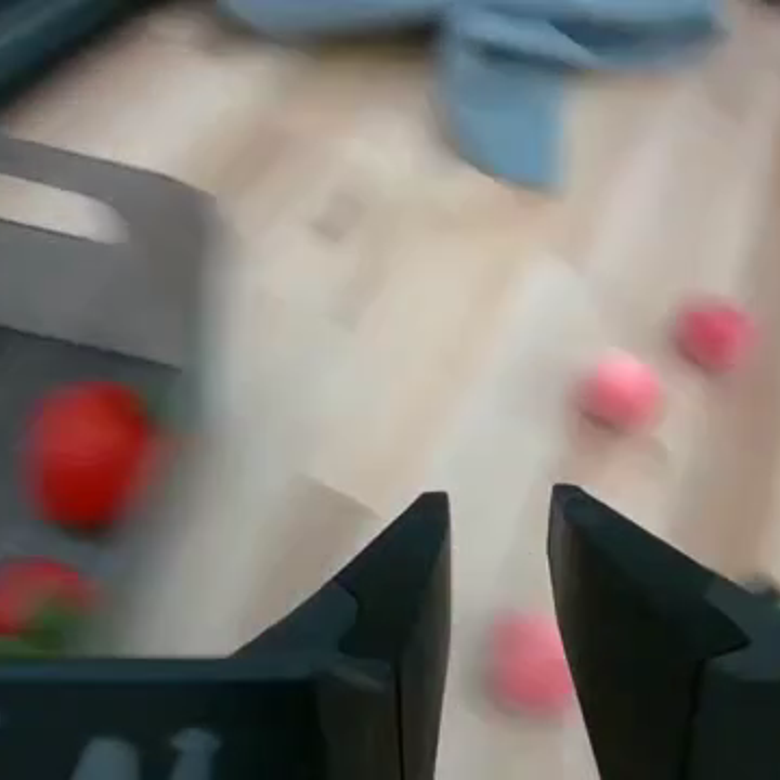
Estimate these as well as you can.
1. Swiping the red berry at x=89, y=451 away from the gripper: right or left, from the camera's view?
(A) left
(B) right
(A)
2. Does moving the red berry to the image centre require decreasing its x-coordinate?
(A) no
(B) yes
(A)
